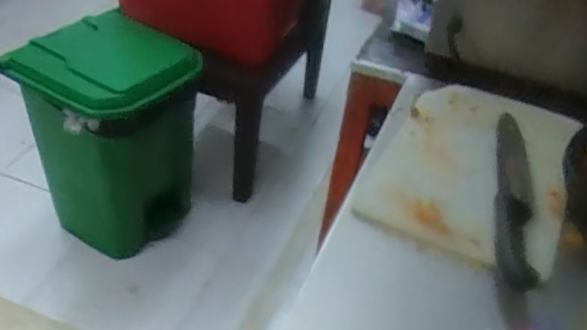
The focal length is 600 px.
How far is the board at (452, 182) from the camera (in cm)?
79.5
